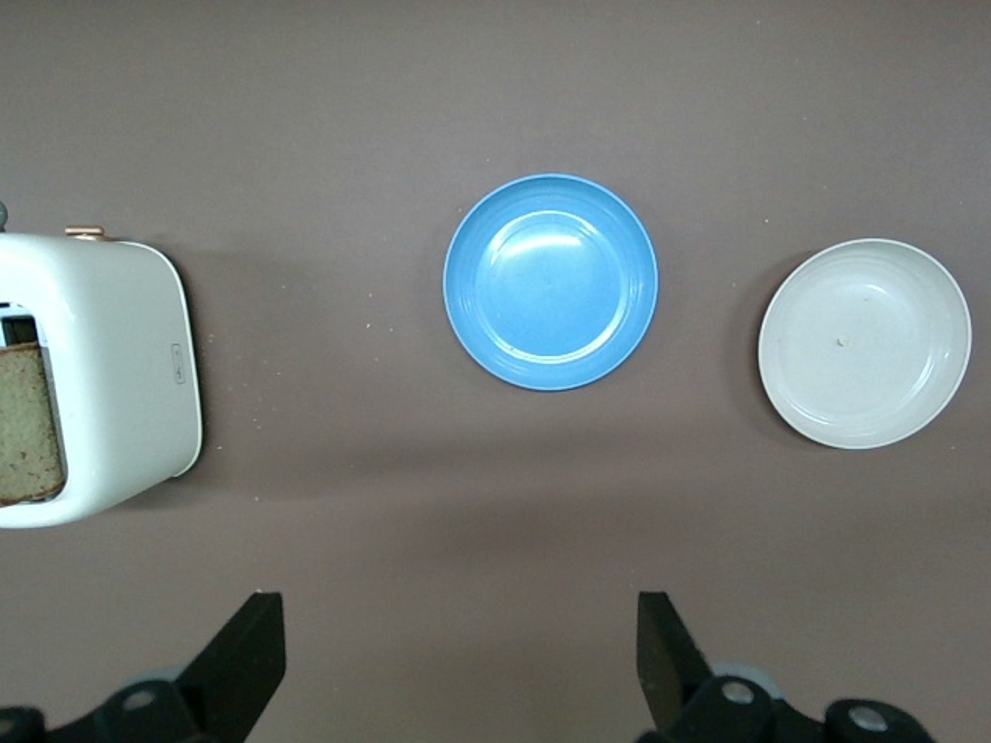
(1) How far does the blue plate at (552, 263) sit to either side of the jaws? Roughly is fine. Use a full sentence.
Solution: The lateral move that lines the hand up with the blue plate at (552, 263) is 6 centimeters right.
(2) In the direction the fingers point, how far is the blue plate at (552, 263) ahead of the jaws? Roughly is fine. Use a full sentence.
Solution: The forward offset of the blue plate at (552, 263) from the gripper's fingertips along the gripper's pointing direction is 42 centimeters.
